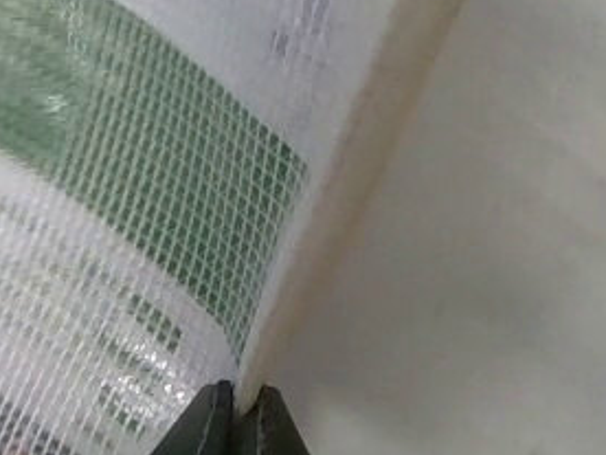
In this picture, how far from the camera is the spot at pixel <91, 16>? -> 177 millimetres.
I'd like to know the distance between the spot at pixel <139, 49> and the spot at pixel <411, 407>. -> 93 millimetres.
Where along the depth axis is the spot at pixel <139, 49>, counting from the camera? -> 177 millimetres.
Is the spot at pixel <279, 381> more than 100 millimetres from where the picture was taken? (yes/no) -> Yes.
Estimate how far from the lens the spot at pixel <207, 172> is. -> 178 millimetres.
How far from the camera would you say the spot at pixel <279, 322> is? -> 181 millimetres.
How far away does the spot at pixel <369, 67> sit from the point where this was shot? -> 167 millimetres.
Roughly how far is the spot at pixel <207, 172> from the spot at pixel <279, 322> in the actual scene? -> 35 millimetres.
